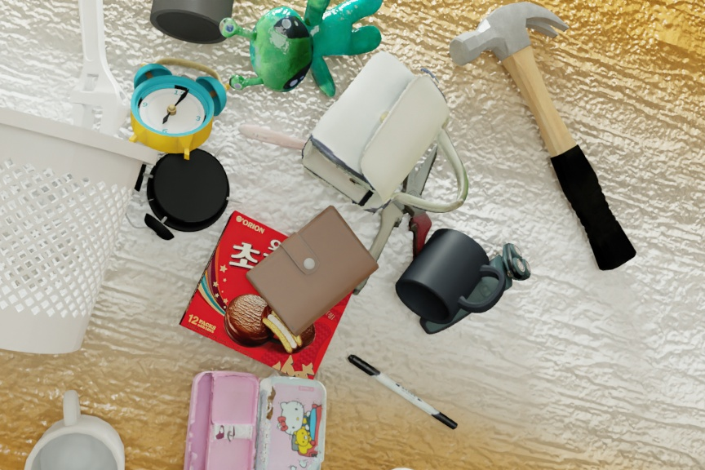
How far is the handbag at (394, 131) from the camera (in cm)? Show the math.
Opposite edges: (301, 163), (461, 164)
True size across the view ~ 17.1 cm
Apparent size = sqrt((461 - 301)**2 + (164 - 163)**2) = 160 px
Focal length ~ 750 px
Distance = focal length * true size / apparent size = 750 * 17.1 / 160 = 80.2 cm
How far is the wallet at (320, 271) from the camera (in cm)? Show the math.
Opposite edges: (268, 306), (355, 234)
True size across the view ~ 11.9 cm
Apparent size = sqrt((355 - 268)**2 + (306 - 234)**2) = 113 px
Distance = focal length * true size / apparent size = 750 * 11.9 / 113 = 79.0 cm
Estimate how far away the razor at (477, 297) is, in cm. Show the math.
Opposite edges: (429, 334), (519, 252)
True size across the view ~ 13.8 cm
Apparent size = sqrt((519 - 429)**2 + (334 - 252)**2) = 122 px
Distance = focal length * true size / apparent size = 750 * 13.8 / 122 = 84.8 cm
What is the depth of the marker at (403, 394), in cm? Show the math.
Opposite edges: (348, 356), (456, 428)
True size across the view ~ 14.6 cm
Apparent size = sqrt((456 - 348)**2 + (428 - 356)**2) = 130 px
Distance = focal length * true size / apparent size = 750 * 14.6 / 130 = 84.2 cm
